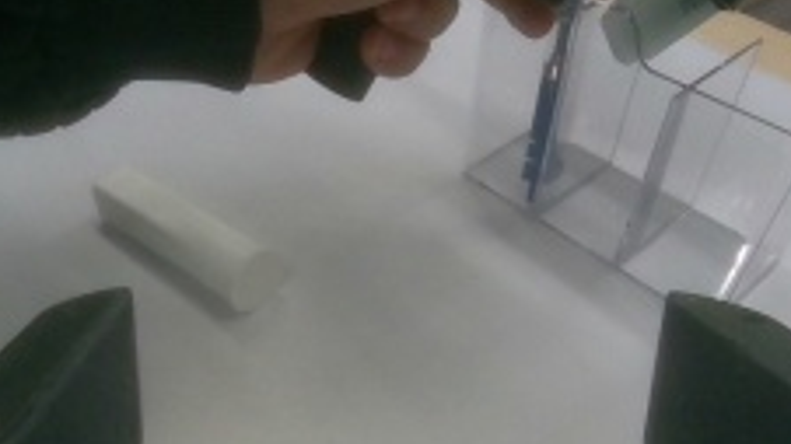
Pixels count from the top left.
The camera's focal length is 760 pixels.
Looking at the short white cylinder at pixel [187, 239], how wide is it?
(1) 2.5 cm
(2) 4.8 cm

1

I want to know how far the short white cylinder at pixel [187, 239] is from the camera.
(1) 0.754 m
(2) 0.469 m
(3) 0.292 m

3

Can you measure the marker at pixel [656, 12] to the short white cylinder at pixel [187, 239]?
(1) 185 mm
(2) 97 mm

1

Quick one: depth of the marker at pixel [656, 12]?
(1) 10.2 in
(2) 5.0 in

1

